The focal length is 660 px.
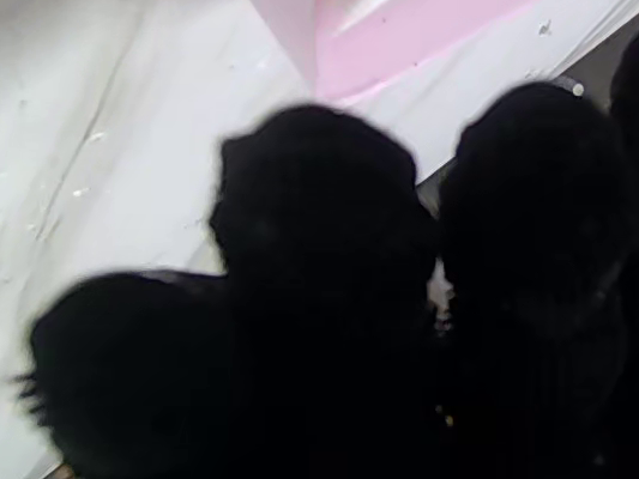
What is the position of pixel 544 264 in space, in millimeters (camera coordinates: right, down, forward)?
(28, 3, 77)

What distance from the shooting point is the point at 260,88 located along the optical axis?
26.7 centimetres

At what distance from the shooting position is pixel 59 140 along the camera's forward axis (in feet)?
0.756

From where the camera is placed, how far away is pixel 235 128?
11.12 inches

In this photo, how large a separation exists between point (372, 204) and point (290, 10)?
2.72 inches

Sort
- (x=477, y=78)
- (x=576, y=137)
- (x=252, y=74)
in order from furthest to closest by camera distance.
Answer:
(x=477, y=78) → (x=252, y=74) → (x=576, y=137)

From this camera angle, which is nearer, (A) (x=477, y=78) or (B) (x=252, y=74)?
(B) (x=252, y=74)

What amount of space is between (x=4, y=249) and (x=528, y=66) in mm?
323

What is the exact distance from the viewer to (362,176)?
0.276 feet

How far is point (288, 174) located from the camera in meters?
0.083

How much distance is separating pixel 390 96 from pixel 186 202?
0.114 m

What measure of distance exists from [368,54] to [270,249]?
0.345ft

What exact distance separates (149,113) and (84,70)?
37 millimetres

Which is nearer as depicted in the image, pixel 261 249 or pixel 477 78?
pixel 261 249

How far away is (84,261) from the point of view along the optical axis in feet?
1.023

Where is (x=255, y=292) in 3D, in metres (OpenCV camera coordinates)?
(-0.007, 0.006, 0.084)

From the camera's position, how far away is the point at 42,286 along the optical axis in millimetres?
311

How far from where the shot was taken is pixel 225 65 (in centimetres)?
24.1

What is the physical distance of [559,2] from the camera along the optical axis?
361 millimetres

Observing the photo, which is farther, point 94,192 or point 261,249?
point 94,192

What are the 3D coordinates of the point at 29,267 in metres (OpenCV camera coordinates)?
(-0.107, 0.011, 0.290)

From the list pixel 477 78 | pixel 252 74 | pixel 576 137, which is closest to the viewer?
pixel 576 137

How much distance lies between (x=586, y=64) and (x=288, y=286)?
48.0 cm
